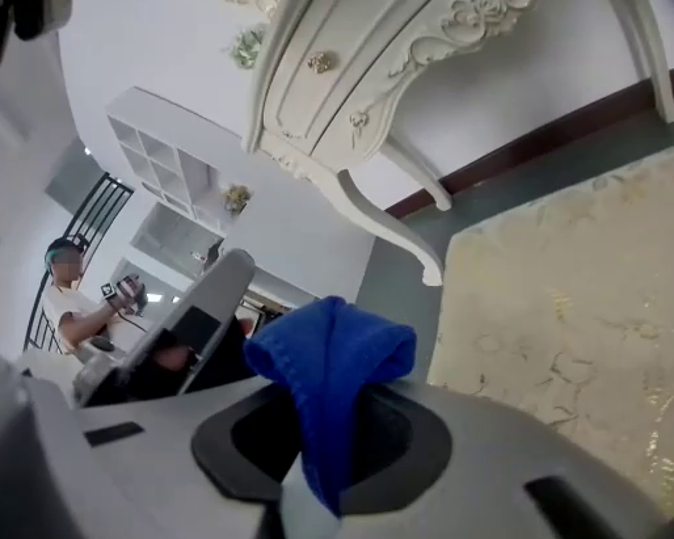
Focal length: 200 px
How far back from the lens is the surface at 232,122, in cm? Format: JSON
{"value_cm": 81.5}

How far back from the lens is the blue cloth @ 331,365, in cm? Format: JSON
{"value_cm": 8.4}

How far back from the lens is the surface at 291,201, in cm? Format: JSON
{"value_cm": 100.5}

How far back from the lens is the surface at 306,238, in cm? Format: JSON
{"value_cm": 101.2}

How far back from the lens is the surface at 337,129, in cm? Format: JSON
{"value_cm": 30.4}

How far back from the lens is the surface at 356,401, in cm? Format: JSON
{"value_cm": 8.0}

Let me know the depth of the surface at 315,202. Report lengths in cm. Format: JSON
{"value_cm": 107.6}

